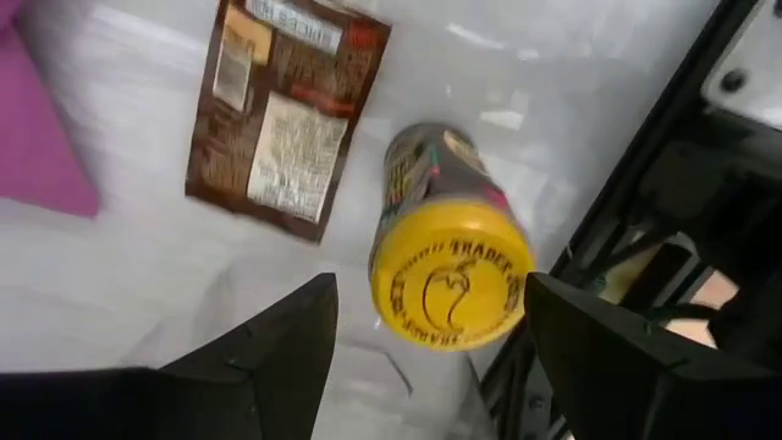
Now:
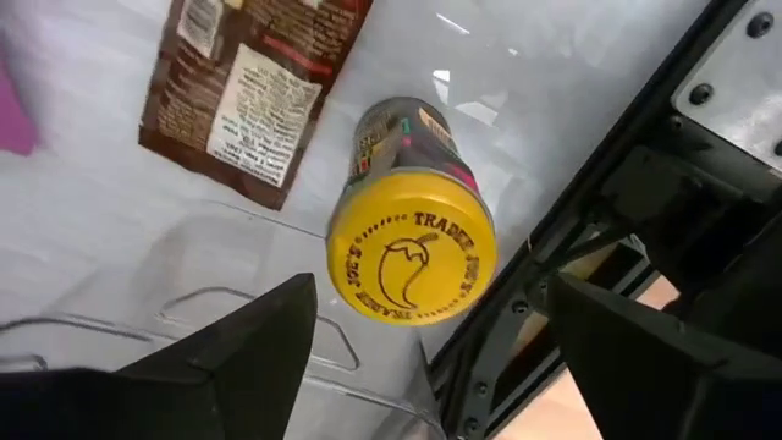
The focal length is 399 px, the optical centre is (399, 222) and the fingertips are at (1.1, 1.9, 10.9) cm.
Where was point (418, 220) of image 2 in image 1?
[455, 248]
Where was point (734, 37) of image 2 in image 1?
[762, 17]
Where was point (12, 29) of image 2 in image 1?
[71, 107]
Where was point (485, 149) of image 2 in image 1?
[514, 158]
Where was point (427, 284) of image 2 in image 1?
[469, 309]
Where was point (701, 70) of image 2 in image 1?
[732, 54]
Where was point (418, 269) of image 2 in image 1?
[460, 295]
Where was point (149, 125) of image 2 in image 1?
[194, 179]
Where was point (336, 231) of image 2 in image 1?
[377, 265]
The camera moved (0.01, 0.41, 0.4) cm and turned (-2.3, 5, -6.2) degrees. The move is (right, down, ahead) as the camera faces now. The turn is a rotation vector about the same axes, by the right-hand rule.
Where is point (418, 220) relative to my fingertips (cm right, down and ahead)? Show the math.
In image 1: (455, 248)
Lens distortion: small
Without the rotation = (455, 248) rotated by (2.3, -5, 6.2) degrees = (418, 236)
Parallax in y = 236 − 220 = 16 px
Pixels from centre = 236 − 222 = 14 px
Depth = (focal length × move down − pixels from centre × move ahead) ÷ parallax = (399 × 0.41 − 14 × 0.4) ÷ 16 = (163.59 − 5.6) ÷ 16 = 157.99 ÷ 16 = 9.9 cm
Right of the camera = (x − centre x) × depth ÷ focal length = (418 − 399) × 9.9 ÷ 399 = 0.5 cm
Down from the camera = (y − centre y) × depth ÷ focal length = (220 − 222) × 9.9 ÷ 399 = 0.0 cm
Offset = (right, down, depth) − fingertips = (0.5, 0.0, 9.9) − (1.1, 1.9, 10.9) = (-0.6, -1.9, -1.0) cm
Between the fingers? no
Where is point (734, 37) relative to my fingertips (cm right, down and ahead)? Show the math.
In image 1: (762, 17)
Lens distortion: small, but the shift is too small to rely on once the turn is undone
Estimated depth ≈ 16.3 cm
Right of the camera ≈ 13.9 cm
Down from the camera ≈ -7.7 cm
Offset = (right, down, depth) − fingertips = (13.9, -7.7, 16.3) − (1.1, 1.9, 10.9) = (12.8, -9.6, 5.4) cm
Between the fingers? no
